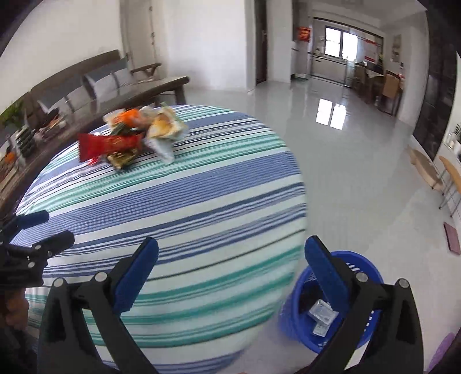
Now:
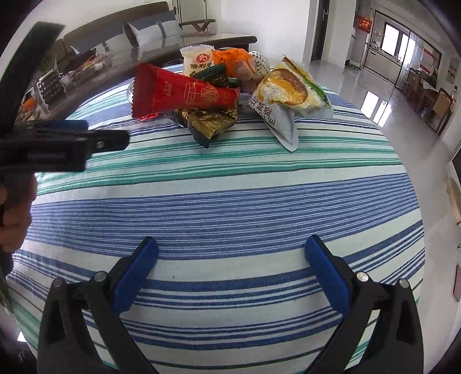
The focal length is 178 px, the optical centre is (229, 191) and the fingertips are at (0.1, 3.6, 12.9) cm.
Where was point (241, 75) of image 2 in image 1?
[139, 125]
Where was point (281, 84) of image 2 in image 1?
[159, 124]
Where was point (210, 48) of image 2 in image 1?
[120, 111]
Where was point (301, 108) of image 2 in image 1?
[169, 135]
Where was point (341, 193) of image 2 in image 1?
[196, 181]
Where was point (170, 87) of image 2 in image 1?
[95, 144]
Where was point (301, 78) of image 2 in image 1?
[171, 115]
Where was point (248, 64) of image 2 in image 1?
[138, 118]
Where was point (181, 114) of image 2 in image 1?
[107, 158]
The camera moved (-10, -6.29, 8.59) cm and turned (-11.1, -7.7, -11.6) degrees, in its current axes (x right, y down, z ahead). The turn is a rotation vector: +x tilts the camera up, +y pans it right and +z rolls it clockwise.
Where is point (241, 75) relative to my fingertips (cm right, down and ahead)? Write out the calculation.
Same point in image 1: (139, 125)
Lens distortion: too large to triangulate
Depth: about 15.0 cm
Right of the camera: about 1.2 cm
Down from the camera: about -11.5 cm
From the fingertips = (right, down, depth) - fingertips = (1.2, -11.5, 15.0) - (0.1, 3.6, 12.9) = (1.1, -15.1, 2.1) cm
Between the fingers? no
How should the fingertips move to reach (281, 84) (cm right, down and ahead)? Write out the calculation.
Same point in image 1: (159, 124)
Lens distortion: too large to triangulate
Depth: about 14.5 cm
Right of the camera: about 5.0 cm
Down from the camera: about -10.3 cm
From the fingertips = (right, down, depth) - fingertips = (5.0, -10.3, 14.5) - (0.1, 3.6, 12.9) = (4.9, -13.9, 1.6) cm
Between the fingers? no
